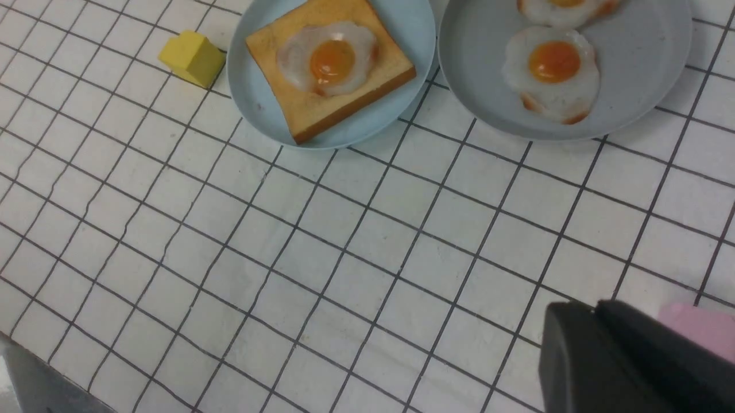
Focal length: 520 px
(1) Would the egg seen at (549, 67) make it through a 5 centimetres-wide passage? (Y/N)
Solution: N
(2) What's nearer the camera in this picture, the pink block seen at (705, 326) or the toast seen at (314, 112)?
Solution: The pink block
